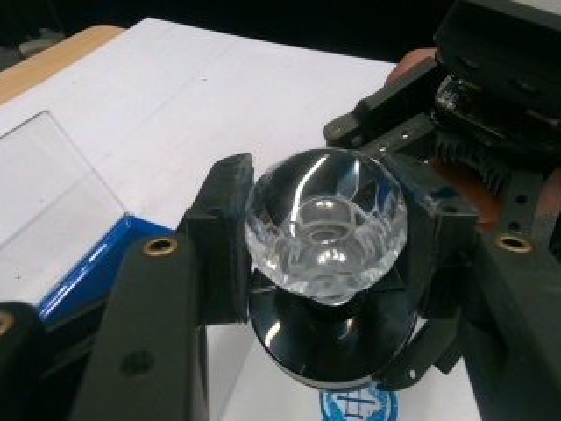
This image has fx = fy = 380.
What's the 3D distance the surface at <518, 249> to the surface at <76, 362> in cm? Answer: Best guess: 8.5cm.
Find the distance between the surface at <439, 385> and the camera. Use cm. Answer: Around 20.9cm.
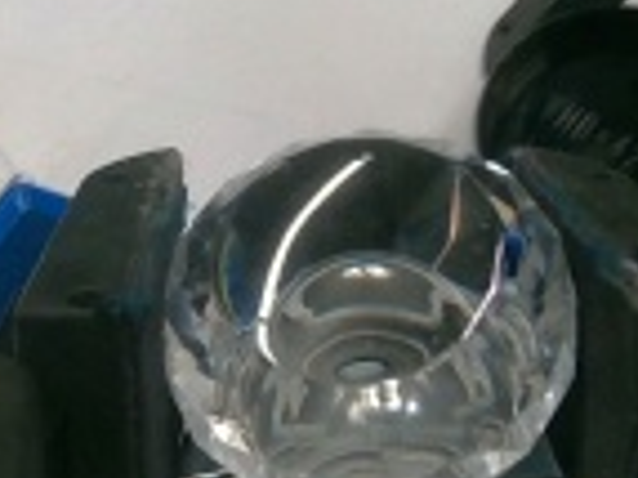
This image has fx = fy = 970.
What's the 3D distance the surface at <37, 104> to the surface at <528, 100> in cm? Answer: Best guess: 19.7cm.
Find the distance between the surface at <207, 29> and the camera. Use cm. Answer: Around 36.7cm.
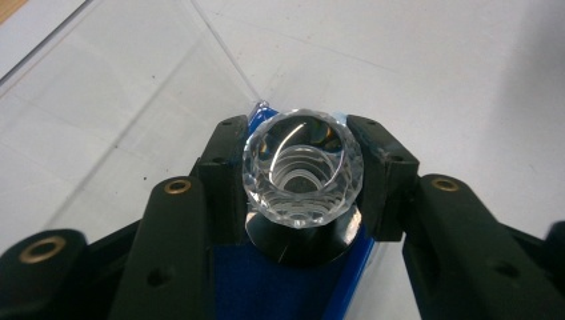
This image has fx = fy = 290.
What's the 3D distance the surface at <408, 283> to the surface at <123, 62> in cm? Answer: Best guess: 22.2cm.
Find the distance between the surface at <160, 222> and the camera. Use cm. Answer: Around 6.5cm.
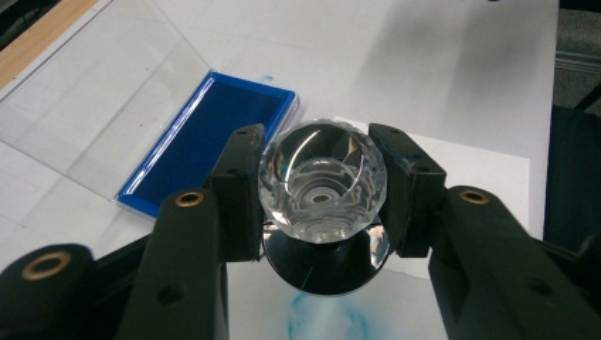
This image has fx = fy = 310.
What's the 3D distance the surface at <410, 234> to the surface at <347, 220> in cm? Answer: Best guess: 1.8cm.
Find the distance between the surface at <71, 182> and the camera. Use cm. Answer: Around 25.2cm.
